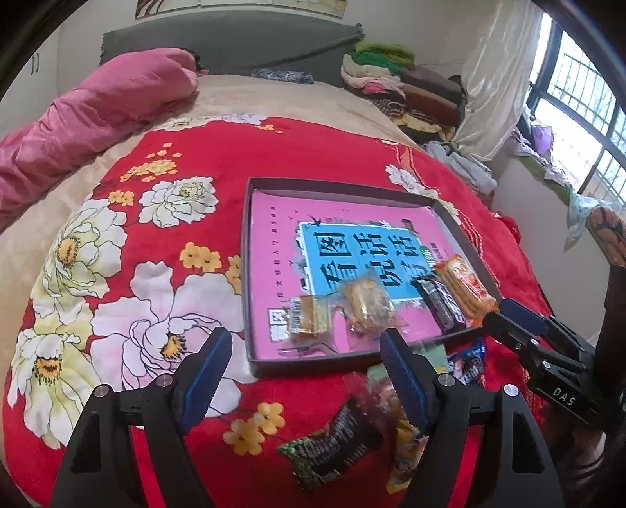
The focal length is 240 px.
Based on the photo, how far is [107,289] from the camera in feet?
0.579

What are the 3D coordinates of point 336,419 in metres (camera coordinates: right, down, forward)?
(0.019, 0.104, 0.141)

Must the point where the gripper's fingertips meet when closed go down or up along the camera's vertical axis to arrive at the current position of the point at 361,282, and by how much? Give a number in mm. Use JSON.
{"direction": "up", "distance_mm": 22}

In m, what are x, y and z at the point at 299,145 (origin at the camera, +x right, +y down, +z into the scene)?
(-0.018, -0.242, 0.437)

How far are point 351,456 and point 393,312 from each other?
0.413 ft

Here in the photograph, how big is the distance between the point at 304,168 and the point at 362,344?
0.993 ft

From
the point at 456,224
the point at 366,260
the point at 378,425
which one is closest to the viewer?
the point at 378,425

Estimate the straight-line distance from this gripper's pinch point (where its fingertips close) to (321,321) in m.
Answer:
0.048

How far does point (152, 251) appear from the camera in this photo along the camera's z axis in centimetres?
20.4

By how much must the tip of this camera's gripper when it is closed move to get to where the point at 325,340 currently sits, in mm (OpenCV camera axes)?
(13, 19, 44)

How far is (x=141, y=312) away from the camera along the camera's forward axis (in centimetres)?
17.6

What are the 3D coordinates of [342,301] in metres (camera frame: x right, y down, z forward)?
(0.029, 0.029, 0.202)

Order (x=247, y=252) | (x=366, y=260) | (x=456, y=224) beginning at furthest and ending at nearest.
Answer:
(x=456, y=224), (x=366, y=260), (x=247, y=252)

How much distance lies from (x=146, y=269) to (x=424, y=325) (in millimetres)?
281

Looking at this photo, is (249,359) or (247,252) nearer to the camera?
(249,359)

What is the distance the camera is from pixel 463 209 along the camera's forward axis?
0.412m

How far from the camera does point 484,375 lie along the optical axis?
0.644ft

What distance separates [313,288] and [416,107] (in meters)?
1.757

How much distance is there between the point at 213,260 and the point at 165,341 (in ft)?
0.293

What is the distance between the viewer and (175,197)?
0.251m

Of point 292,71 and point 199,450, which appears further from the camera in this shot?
point 292,71

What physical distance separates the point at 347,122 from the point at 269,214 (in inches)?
23.79

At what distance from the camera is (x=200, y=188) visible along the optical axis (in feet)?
0.885

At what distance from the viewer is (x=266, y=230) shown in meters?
0.261

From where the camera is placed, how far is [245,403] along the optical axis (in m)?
0.143

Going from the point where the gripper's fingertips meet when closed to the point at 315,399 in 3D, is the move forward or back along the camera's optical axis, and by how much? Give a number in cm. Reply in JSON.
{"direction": "forward", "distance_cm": 3.0}

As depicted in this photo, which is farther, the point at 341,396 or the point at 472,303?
the point at 472,303
